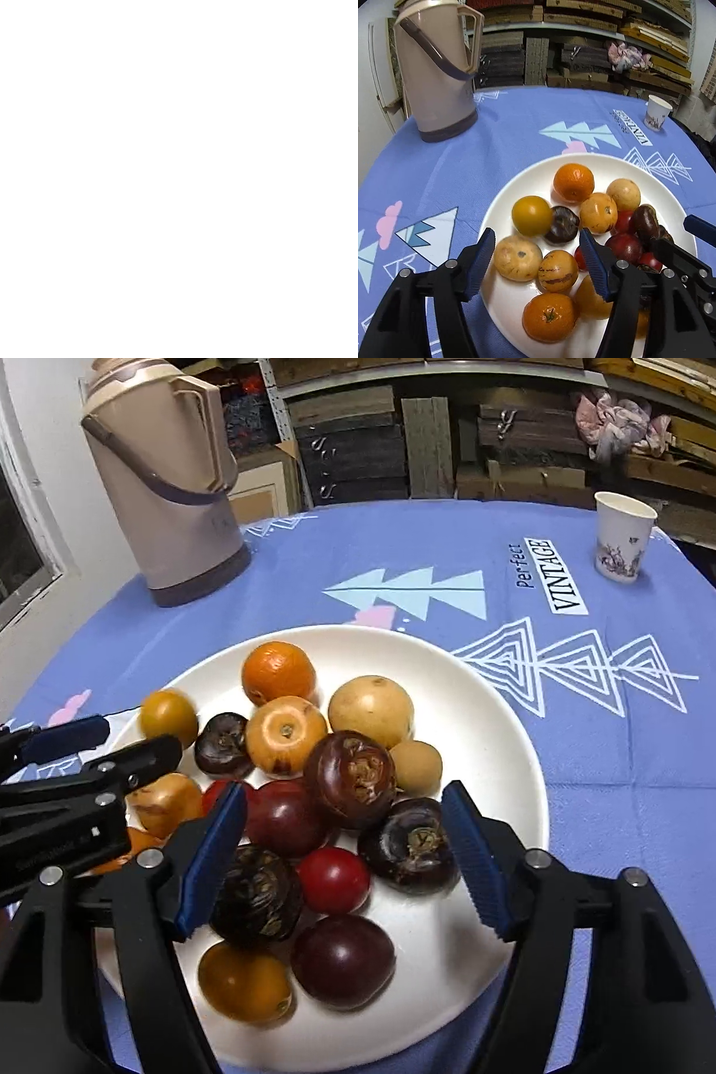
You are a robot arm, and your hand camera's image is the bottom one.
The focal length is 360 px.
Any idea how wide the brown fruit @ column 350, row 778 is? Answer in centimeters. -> 3.7 cm
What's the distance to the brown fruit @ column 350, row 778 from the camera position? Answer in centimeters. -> 14.5 cm
